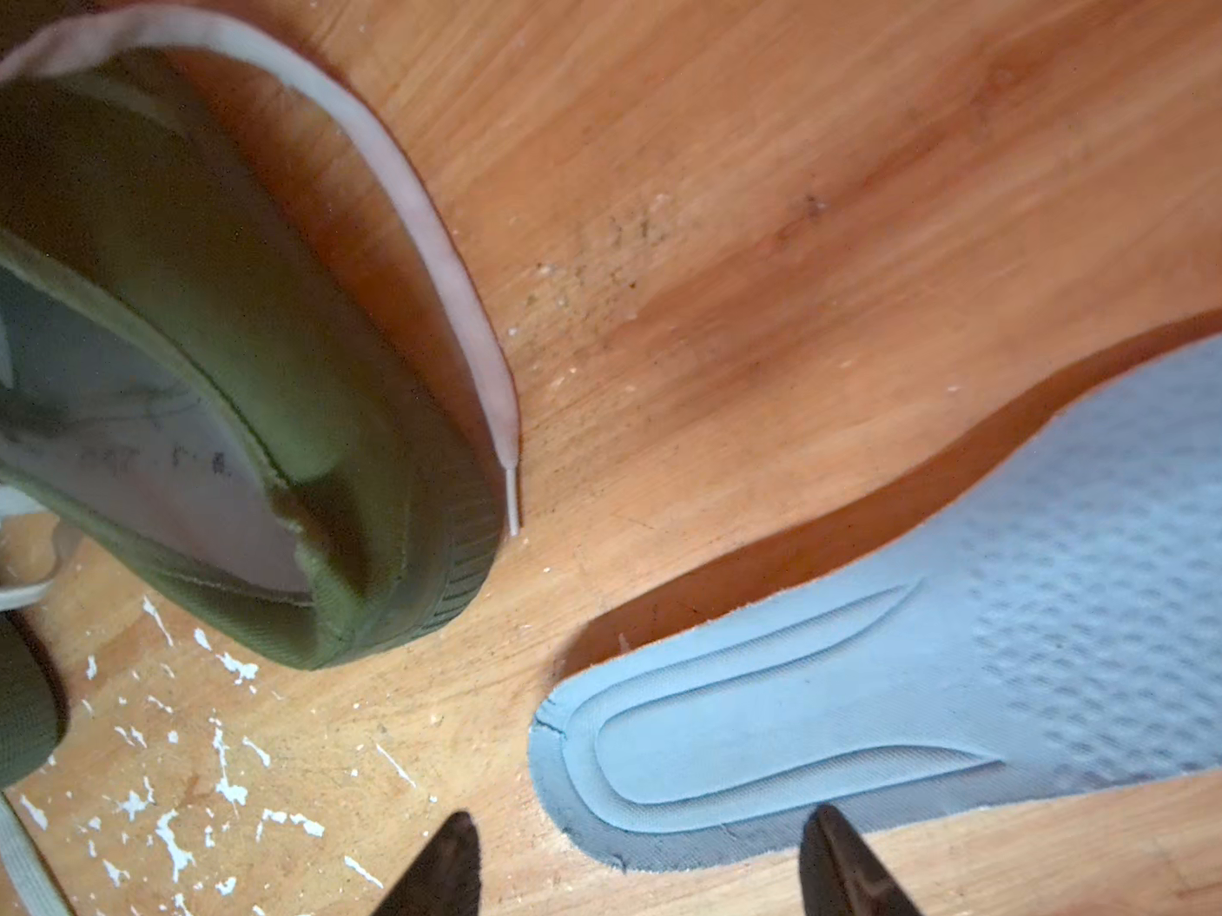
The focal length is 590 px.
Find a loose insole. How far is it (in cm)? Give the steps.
Pixel: (1093, 587)
Edge pixels: (989, 475), (1111, 787)
Size in pixels = sqrt((1111 - 989)^2 + (787 - 475)^2) = 335 px
Physical size: about 7.7 cm
Distance from the camera = focal length * physical size / size in pixels = 590 * 7.7 / 335 = 13.6 cm
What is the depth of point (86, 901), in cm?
28.9
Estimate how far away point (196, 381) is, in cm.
13.2
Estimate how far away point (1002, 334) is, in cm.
13.8
